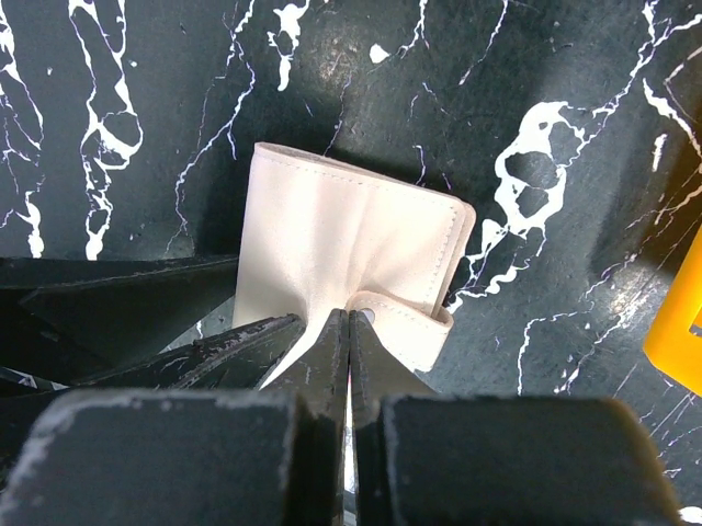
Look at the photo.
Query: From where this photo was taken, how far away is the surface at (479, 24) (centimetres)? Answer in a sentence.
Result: From the viewpoint of this photo, the surface at (479, 24) is 12.7 cm away.
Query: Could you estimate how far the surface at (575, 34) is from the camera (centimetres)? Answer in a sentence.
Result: In camera coordinates, the surface at (575, 34) has a depth of 12.2 cm.
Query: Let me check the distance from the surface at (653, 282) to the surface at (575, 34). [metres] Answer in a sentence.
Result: A string stretched from the surface at (653, 282) to the surface at (575, 34) would measure 0.084 m.
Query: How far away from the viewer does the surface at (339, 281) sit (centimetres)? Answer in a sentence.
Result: In this image, the depth of the surface at (339, 281) is roughly 15.4 cm.
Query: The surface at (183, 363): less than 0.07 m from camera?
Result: No
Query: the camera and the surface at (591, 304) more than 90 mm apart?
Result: Yes
